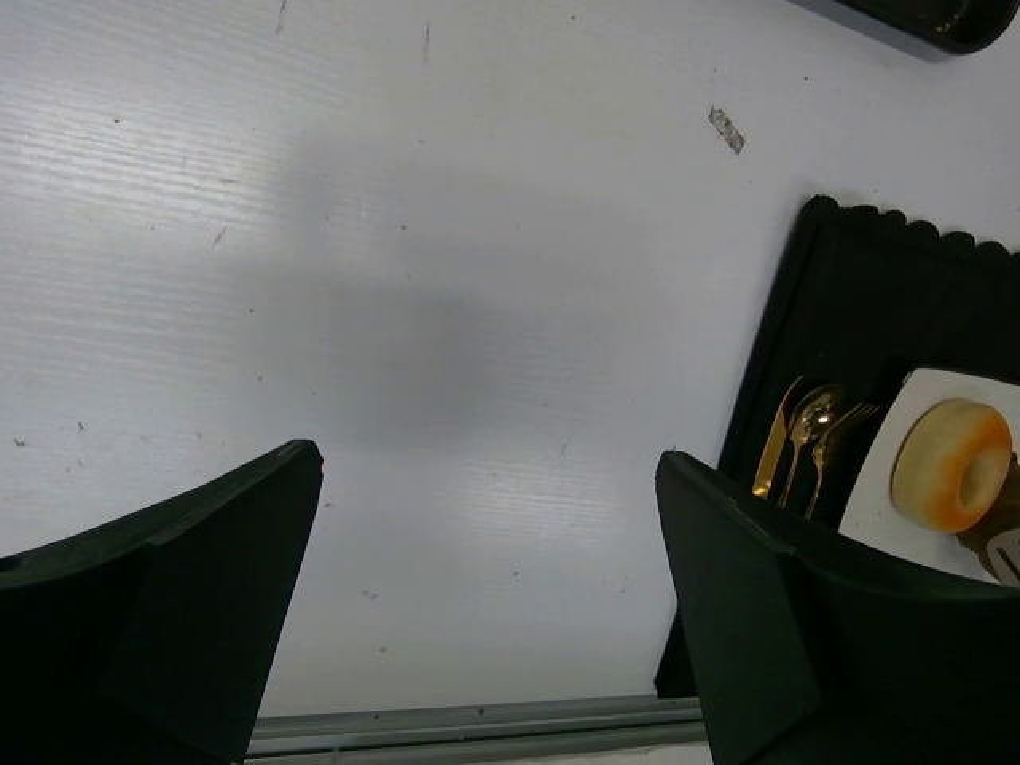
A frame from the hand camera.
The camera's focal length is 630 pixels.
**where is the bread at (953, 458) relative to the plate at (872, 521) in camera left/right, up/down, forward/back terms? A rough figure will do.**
1 inch right, 2 inches up, 1 inch back

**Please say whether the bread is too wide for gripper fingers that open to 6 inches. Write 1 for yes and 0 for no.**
0

